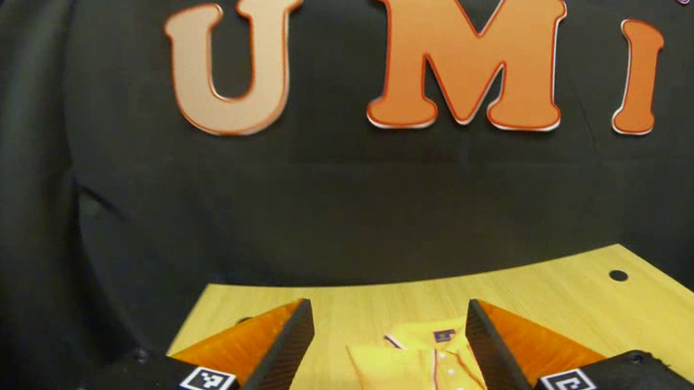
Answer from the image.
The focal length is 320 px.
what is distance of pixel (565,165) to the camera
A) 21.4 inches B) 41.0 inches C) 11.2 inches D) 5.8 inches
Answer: A)
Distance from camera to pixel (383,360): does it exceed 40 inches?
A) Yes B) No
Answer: B)
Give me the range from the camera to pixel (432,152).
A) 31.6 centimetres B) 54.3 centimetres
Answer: B)
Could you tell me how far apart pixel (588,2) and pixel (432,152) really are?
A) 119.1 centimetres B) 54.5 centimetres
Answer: B)
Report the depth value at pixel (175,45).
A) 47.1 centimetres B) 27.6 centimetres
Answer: A)
